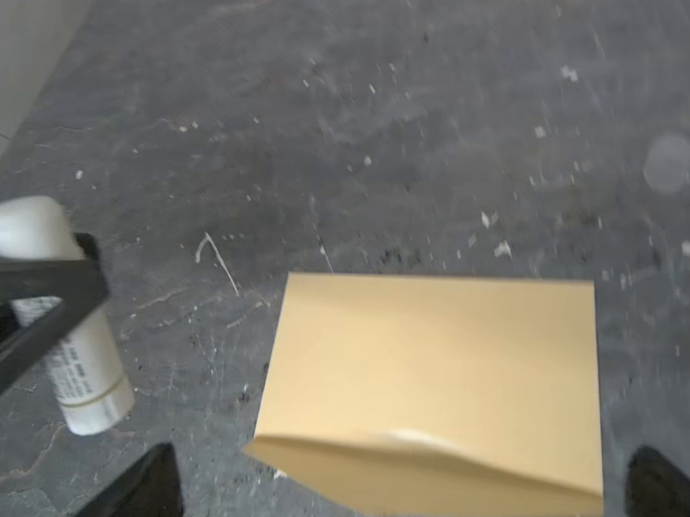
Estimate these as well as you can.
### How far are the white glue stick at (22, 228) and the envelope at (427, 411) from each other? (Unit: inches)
9 in

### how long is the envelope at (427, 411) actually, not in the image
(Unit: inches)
9 in

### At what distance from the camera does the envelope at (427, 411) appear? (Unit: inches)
11 in

